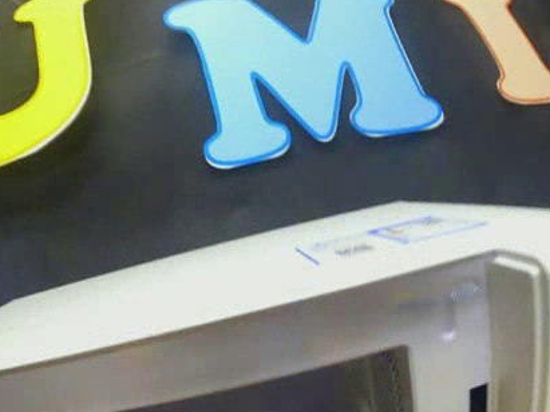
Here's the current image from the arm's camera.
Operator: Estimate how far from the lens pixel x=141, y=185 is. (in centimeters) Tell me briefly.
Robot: It's roughly 49.8cm from the lens.
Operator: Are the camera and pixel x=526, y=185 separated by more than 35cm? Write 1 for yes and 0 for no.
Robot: 1
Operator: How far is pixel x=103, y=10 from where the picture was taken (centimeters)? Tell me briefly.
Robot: Roughly 52.4cm from the viewpoint.
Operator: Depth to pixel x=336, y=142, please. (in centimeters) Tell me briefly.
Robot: I'd estimate 53.9cm.
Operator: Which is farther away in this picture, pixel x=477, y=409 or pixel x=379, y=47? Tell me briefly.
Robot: Pixel x=379, y=47 is further away.
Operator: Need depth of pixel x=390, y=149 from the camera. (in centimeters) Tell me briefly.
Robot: Maybe 54.7cm.
